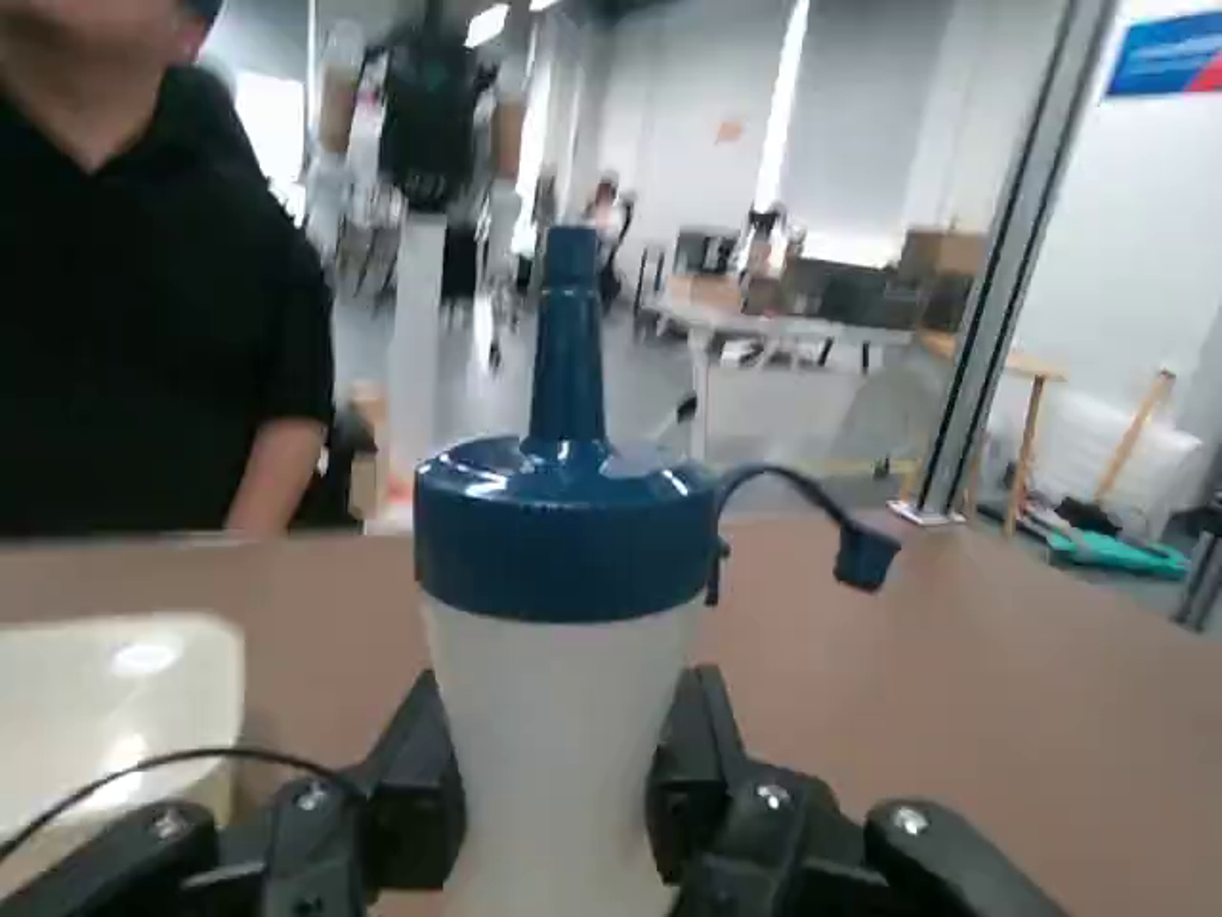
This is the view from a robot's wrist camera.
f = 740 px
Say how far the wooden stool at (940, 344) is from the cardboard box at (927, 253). 420 mm
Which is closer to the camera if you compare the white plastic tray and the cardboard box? the white plastic tray
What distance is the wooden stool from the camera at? 2597 mm
